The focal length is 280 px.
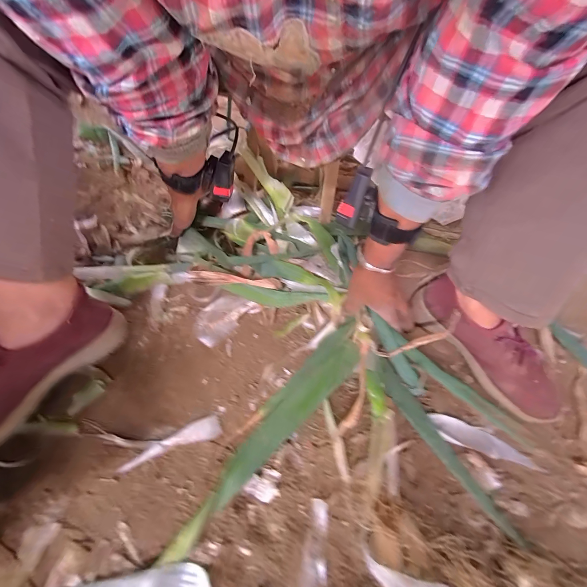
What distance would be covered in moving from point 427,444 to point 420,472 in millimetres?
33

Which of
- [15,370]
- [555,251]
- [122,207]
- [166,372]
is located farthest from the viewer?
[122,207]

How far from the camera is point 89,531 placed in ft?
0.984

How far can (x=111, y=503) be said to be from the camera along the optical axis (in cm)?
31.5

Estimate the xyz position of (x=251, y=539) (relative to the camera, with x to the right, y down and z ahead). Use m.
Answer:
(-0.046, 0.265, 0.296)

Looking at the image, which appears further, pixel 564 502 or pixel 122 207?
pixel 122 207

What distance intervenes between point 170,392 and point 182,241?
0.265 m

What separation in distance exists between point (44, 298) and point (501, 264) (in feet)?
1.712

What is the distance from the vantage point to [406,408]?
1.206ft

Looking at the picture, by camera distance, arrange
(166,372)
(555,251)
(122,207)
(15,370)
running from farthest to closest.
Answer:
(122,207) > (166,372) > (15,370) > (555,251)

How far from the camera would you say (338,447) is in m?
0.326

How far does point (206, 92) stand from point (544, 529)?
0.582m

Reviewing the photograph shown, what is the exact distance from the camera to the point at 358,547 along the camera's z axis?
0.290 metres

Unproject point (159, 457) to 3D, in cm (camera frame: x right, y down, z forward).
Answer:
(-16.7, 20.4, 34.2)

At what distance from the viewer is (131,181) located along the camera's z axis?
59.3cm

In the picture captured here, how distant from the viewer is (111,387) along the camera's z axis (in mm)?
382

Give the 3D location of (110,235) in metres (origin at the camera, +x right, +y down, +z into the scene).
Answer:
(-0.349, -0.110, 0.525)

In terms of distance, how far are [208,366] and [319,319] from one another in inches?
7.04

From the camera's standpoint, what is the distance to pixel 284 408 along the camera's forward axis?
0.349 metres

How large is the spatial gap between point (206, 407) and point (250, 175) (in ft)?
1.308

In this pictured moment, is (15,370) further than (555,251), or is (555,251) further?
(15,370)

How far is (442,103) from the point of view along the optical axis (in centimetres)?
20.5

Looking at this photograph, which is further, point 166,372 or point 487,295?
point 166,372
